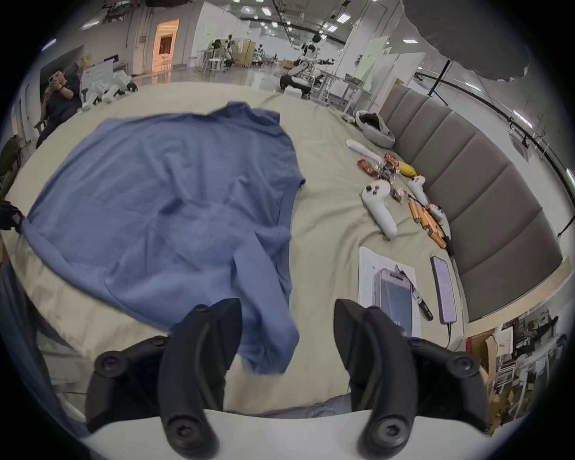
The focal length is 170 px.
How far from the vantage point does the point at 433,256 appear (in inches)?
12.27

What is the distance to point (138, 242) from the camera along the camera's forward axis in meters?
0.160

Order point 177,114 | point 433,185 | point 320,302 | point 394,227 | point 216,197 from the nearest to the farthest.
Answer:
point 320,302
point 216,197
point 394,227
point 177,114
point 433,185

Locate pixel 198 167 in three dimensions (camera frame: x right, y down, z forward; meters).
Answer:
(-0.155, -0.109, 0.256)

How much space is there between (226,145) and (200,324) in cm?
34.1

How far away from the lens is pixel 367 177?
1.338 ft

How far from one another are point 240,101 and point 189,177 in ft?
0.907

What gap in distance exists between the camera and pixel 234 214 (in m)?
0.216

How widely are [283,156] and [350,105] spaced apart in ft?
12.985

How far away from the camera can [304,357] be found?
15.1 centimetres

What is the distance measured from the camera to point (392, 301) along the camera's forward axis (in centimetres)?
20.9

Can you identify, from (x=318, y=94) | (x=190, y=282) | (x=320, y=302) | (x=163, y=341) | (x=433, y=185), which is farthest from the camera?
(x=318, y=94)

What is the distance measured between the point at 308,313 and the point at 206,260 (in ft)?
0.430

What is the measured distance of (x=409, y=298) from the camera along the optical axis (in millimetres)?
220

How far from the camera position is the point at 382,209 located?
30.3 cm

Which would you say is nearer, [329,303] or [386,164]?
[329,303]

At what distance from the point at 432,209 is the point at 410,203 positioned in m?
0.097

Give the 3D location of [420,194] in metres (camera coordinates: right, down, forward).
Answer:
(0.443, -0.119, 0.447)

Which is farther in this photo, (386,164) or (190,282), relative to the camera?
(386,164)

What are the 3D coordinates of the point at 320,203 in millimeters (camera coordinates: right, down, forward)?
(57, -47, 290)

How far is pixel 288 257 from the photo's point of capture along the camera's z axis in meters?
0.210

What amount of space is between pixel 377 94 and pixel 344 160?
10.697ft

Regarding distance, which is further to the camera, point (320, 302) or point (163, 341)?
point (320, 302)
